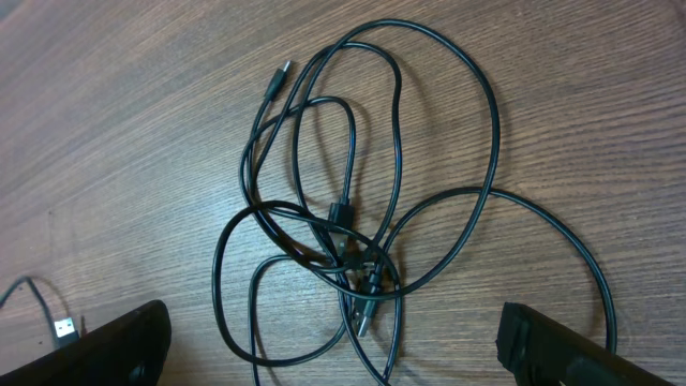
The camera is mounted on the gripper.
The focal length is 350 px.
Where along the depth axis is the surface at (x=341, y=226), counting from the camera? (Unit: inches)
The estimated depth of the surface at (x=341, y=226) from the camera is 6.9 inches.
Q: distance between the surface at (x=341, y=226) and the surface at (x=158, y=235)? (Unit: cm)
The surface at (x=158, y=235) lies at a distance from the surface at (x=341, y=226) of about 17.1 centimeters.
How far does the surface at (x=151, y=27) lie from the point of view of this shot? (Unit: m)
Looking through the camera, the surface at (x=151, y=27) is about 0.305 meters away.
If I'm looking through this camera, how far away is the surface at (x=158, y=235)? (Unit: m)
The distance between the lens and the surface at (x=158, y=235) is 0.270 meters.
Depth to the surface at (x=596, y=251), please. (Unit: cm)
The surface at (x=596, y=251) appears at a camera distance of 14.9 centimeters.
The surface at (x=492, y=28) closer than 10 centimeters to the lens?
No.
